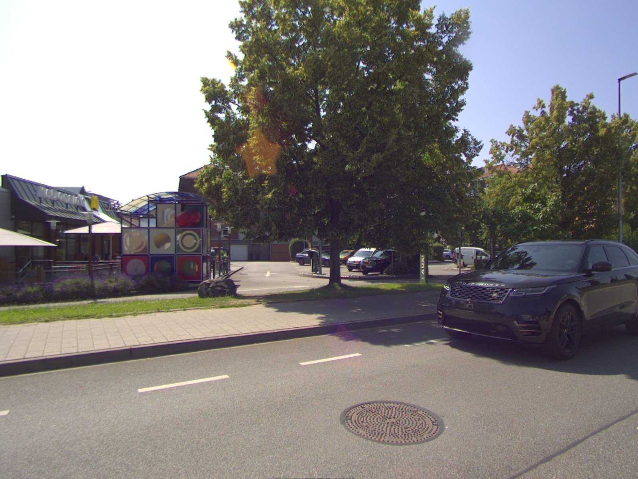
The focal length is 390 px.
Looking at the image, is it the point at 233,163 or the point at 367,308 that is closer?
the point at 367,308

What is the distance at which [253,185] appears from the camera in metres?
11.9

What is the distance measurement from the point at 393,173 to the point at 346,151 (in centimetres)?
192

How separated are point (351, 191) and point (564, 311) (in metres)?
8.78

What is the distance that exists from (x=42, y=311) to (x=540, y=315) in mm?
8592

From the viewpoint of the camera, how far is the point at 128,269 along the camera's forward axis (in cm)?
1786

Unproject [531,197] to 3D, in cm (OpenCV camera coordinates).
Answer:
(1145, -218, 2128)

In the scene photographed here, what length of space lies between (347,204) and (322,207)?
954 mm

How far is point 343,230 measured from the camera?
39.0ft

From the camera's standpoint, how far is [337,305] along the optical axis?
9099 millimetres

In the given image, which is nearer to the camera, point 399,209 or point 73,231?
point 399,209

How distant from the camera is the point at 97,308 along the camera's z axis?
7.92 metres

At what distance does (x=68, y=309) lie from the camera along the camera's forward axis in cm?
777

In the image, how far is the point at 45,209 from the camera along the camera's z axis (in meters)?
20.9

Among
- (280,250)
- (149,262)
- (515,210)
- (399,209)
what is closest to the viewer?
(399,209)

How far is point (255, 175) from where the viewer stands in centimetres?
1245

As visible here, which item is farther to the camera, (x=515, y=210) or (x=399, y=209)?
(x=515, y=210)

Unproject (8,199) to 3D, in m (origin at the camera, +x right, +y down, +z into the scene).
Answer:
(-16.27, -2.00, 20.50)

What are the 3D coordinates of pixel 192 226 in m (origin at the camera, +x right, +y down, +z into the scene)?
(-6.25, -0.62, 19.34)

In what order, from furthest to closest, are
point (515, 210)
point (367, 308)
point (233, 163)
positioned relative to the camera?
point (515, 210), point (233, 163), point (367, 308)

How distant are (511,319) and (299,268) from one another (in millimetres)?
22496

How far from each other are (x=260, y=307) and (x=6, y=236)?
38.5 feet

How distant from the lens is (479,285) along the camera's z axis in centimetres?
601
